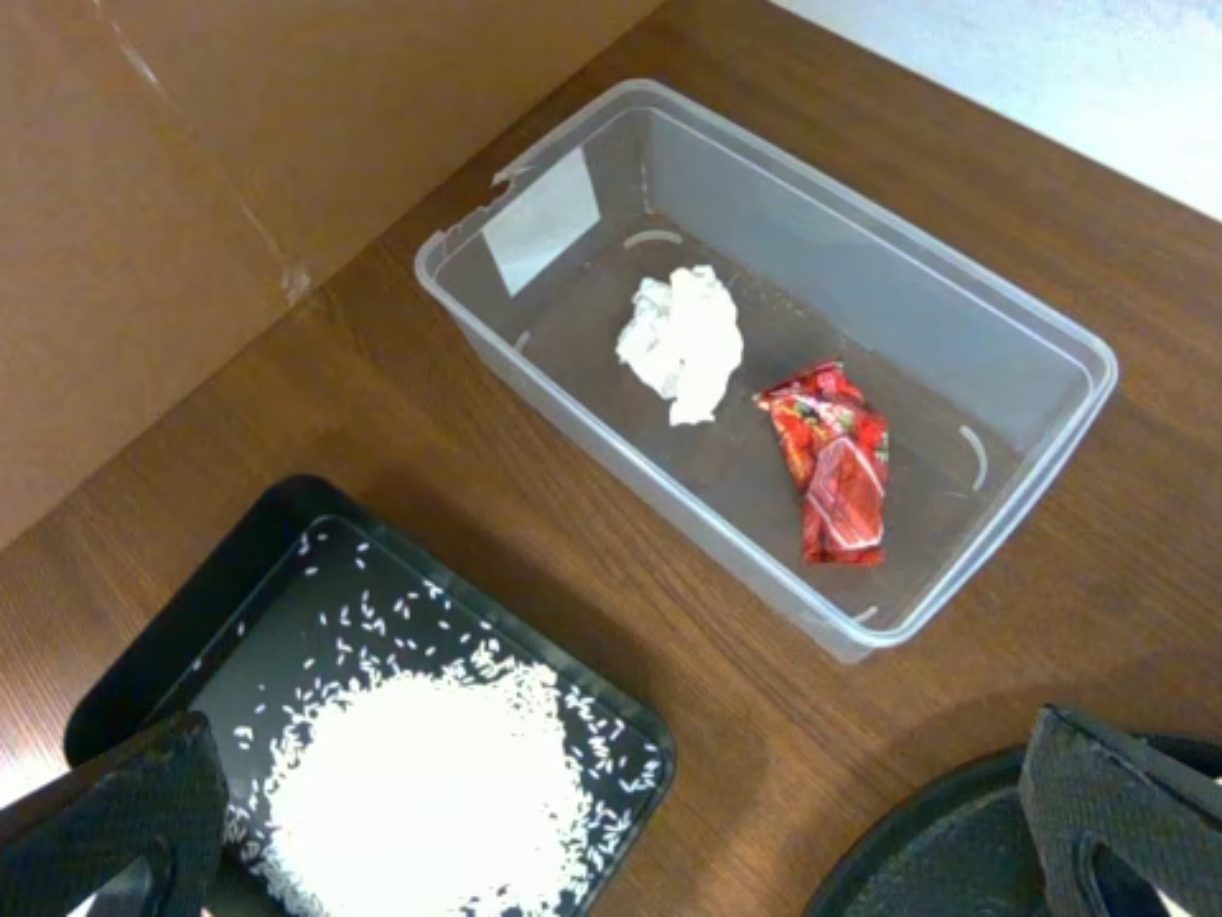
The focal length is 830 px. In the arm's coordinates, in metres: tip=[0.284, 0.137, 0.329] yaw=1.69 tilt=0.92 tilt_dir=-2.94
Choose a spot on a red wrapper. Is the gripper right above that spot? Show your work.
Red wrapper: pixel (828, 429)
Going straight down, the gripper lands at: (703, 844)
Gap right in the image ≈ 0.073 m
Gap up in the image ≈ 0.201 m
Image right, in the arm's axes = (cos(yaw), sin(yaw)) = (cos(1.69), sin(1.69)) = (-0.119, 0.993)
Image up, in the arm's axes = (-sin(yaw), cos(yaw)) = (-0.993, -0.119)
Move = gap right * image right + gap up * image up = 0.073 * (-0.119, 0.993) + 0.201 * (-0.993, -0.119) = (-0.208, 0.049) m
New position = tip + move = (0.284, 0.137) + (-0.208, 0.049) = (0.076, 0.186) m
Distance to move = sqrt((-0.208)^2 + 0.049^2) = 0.214 m
Lined up (within 0.02 m)? 0.214 >= 0.02, so no
